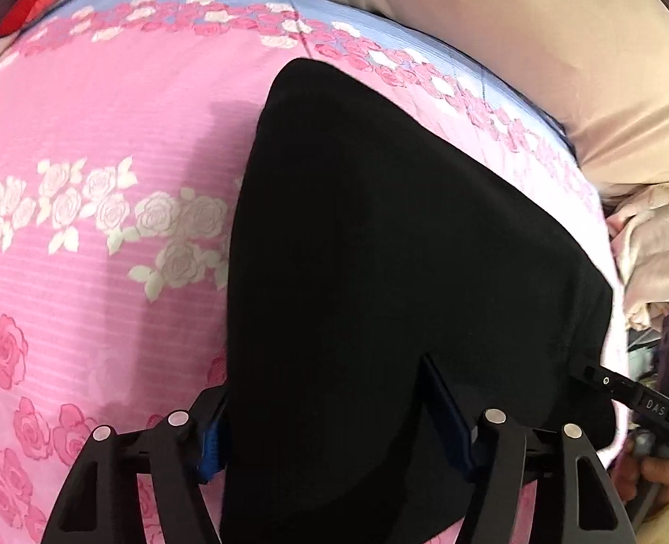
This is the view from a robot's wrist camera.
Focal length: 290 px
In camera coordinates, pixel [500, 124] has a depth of 317 millimeters.
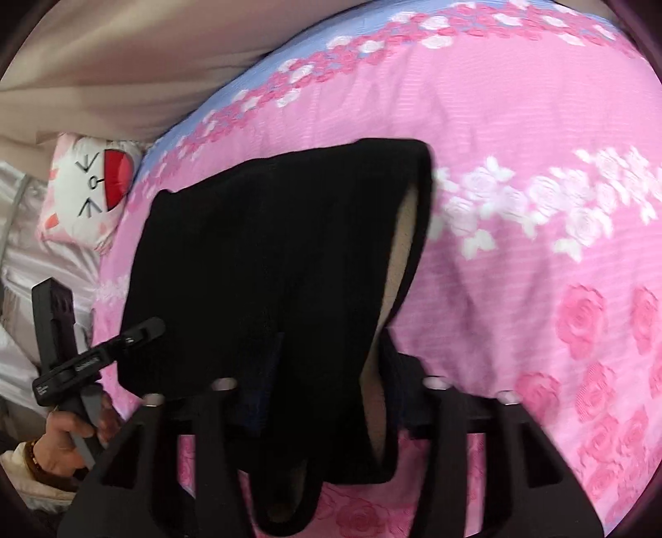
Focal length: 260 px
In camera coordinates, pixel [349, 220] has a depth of 131 millimeters.
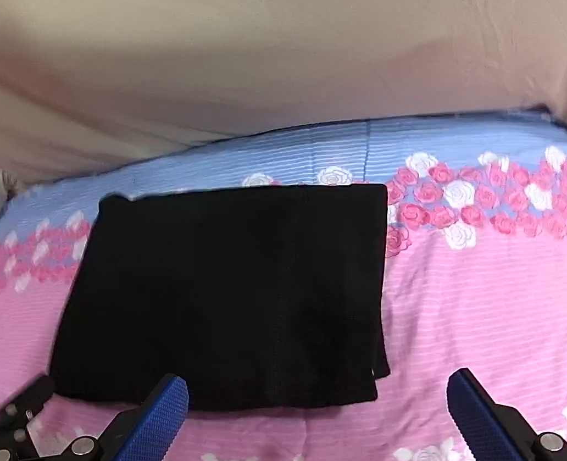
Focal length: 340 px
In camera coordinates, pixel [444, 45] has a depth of 245 millimeters.
